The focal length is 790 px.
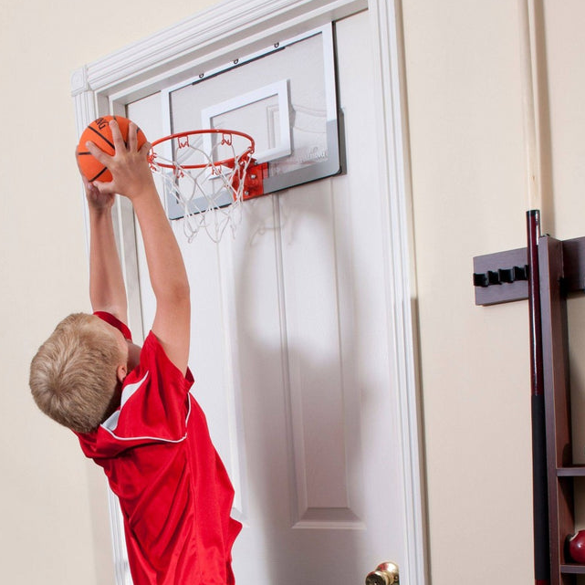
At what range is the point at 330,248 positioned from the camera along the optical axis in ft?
6.04

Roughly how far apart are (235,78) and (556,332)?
1.10m

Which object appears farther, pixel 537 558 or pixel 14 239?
pixel 14 239

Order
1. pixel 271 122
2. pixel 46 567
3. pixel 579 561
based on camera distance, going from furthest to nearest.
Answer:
pixel 46 567, pixel 271 122, pixel 579 561

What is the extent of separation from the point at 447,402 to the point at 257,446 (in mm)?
596

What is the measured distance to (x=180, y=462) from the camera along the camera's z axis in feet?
4.76

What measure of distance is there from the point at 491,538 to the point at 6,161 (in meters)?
1.87

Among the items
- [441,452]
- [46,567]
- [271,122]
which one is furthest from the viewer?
[46,567]

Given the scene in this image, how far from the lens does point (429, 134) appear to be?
158 cm

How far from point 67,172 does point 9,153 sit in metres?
0.31

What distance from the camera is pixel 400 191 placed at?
5.23ft

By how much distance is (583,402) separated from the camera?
4.50 ft

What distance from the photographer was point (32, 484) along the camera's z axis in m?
2.45

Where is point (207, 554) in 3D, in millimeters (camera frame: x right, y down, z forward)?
(-161, 496, 1496)

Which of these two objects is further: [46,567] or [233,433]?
[46,567]

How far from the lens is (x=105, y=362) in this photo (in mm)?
1426

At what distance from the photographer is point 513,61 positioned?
147 centimetres

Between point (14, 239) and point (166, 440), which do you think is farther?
point (14, 239)

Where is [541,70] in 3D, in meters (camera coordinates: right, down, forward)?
(0.45, -0.40, 1.42)

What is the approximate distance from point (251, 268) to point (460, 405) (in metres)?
0.69

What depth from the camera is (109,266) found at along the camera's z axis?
1.90 meters

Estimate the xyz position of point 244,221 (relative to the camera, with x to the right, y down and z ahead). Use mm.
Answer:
(-123, -181, 1995)

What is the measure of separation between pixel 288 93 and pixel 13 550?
1.70 meters
